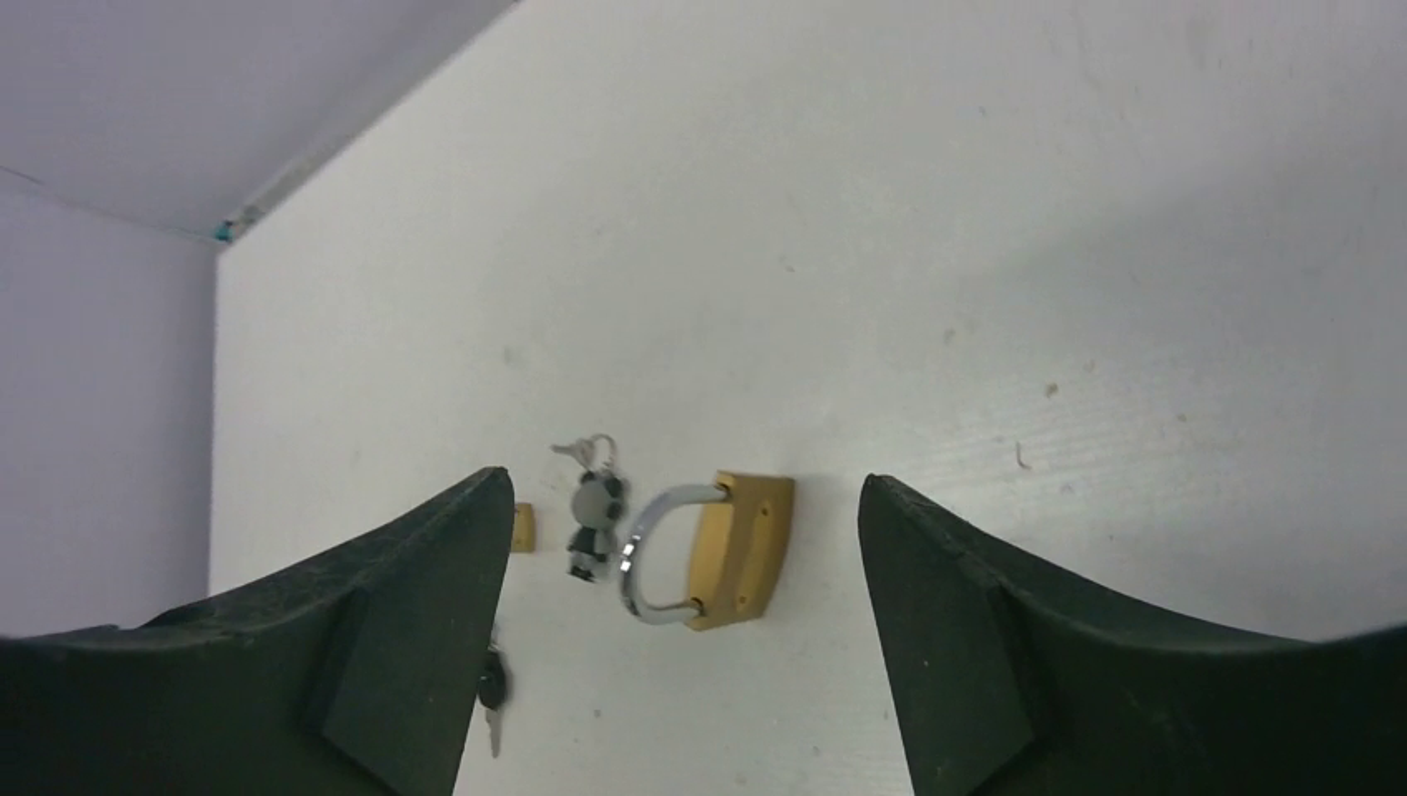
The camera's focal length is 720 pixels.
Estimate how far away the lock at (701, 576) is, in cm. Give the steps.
Physical size ≈ 6.2 cm
Edge pixels: (695, 629), (712, 484)
Size in the image = √((712 - 695)² + (629 - 484)²) = 146 px
Depth = focal length · physical size / size in the image = 720 · 6.2 / 146 = 30.6 cm
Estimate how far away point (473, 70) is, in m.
0.540
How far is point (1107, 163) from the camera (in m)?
0.270
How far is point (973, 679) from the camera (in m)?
0.090
